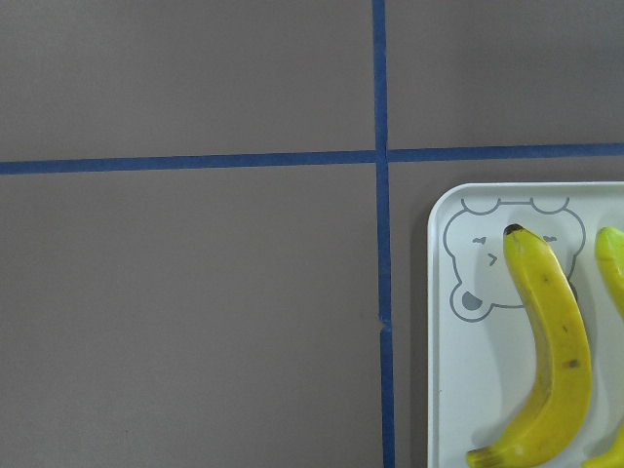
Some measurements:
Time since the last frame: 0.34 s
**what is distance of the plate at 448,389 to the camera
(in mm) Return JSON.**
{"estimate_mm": 365}

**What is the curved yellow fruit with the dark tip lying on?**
The banana is lying on a white tray with a cartoon animal face.

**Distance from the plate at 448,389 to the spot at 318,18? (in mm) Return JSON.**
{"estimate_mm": 313}

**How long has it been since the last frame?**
It has been 0.34 s since the last frame.

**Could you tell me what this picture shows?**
A white tray decorated with a cartoon animal face holds a banana and part of another yellow item, on a grey-brown surface crossed by blue lines.

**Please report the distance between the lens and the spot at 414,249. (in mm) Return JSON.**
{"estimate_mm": 363}

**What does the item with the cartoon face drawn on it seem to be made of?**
Probably white plastic

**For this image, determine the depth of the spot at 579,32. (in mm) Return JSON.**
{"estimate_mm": 355}

